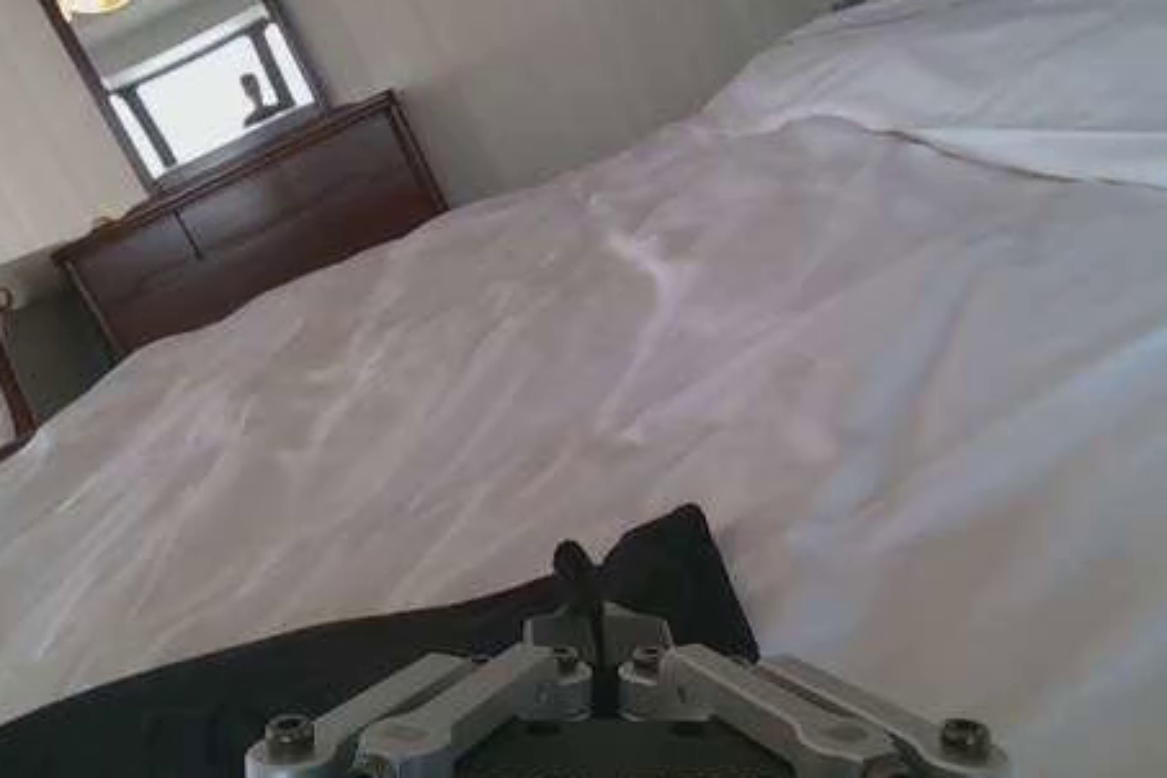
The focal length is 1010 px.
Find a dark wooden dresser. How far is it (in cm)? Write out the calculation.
Pixel: (343, 186)
Edge pixels: (88, 305), (419, 149)
Apparent size = √((419 - 88)² + (305 - 149)²) = 366 px
Physical size ≈ 113.3 cm
Distance from the camera = focal length × physical size / apparent size = 1010 × 113.3 / 366 = 312.7 cm
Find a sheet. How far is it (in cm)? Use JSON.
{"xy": [1013, 426], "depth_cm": 37.5}
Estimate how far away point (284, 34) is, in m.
3.349
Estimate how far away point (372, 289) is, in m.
1.294
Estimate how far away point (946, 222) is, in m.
0.582
